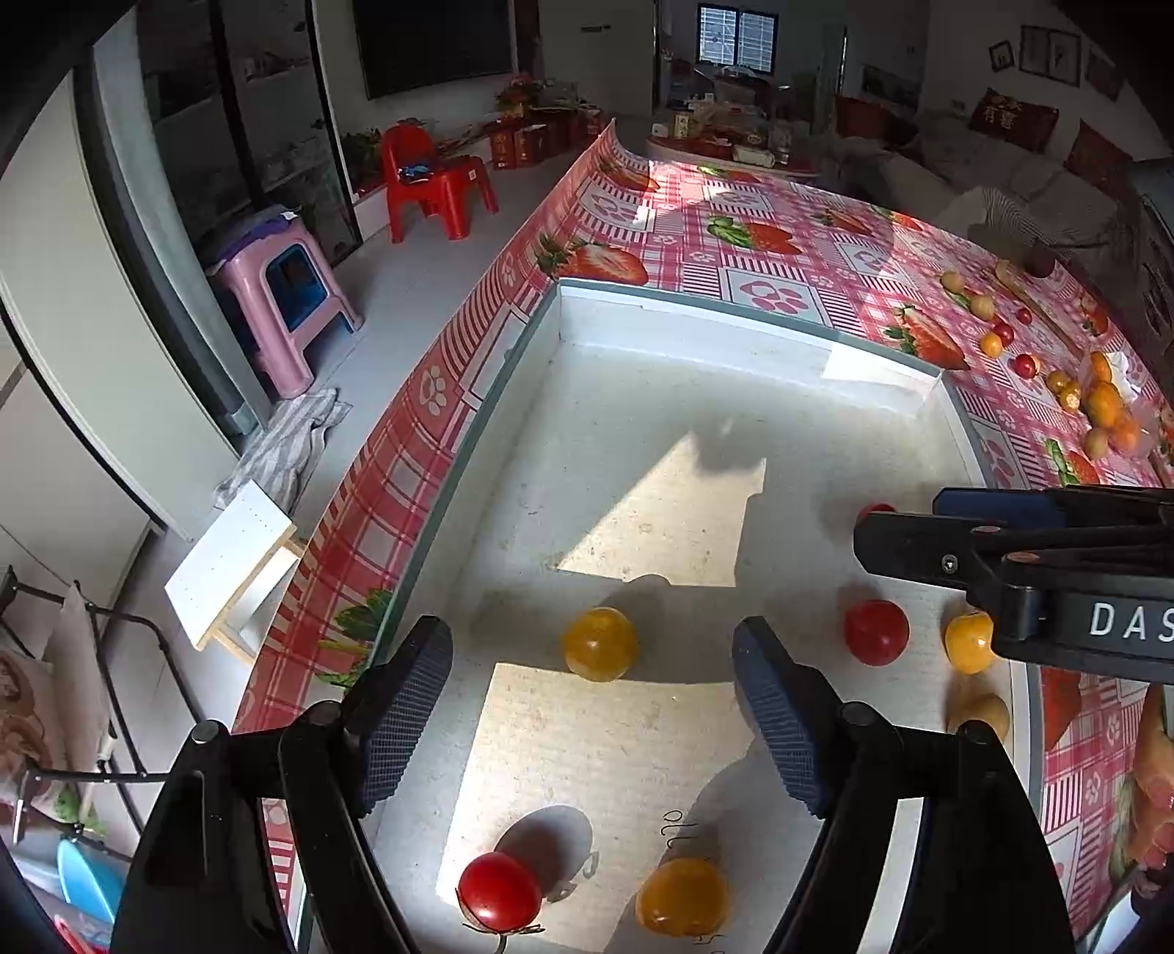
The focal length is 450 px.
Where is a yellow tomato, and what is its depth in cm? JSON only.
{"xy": [599, 643], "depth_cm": 11.7}
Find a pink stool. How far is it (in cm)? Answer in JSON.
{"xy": [282, 307], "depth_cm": 95.4}
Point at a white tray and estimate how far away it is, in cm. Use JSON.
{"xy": [735, 322], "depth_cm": 19.7}
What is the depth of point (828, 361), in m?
0.197
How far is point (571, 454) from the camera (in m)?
0.179
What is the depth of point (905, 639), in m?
0.117
